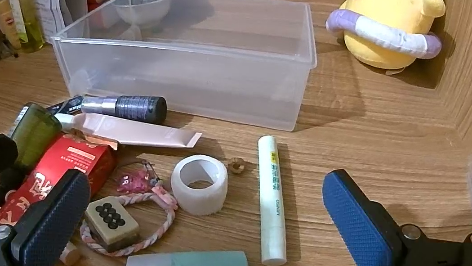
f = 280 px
Q1. Which of the yellow chick plush or the tape roll could be slid right, as the camera sees it, without getting any closer to the other? Answer in JSON.
A1. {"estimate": "the yellow chick plush"}

Q2. Which vertical edge of the frame is the closest one to the yellow chick plush, left or right? Answer in JSON.
A2. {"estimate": "right"}

Q3. If the yellow chick plush and the tape roll were towed in a line straight toward the camera, would the yellow chick plush be in front? Answer in JSON.
A3. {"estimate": "no"}

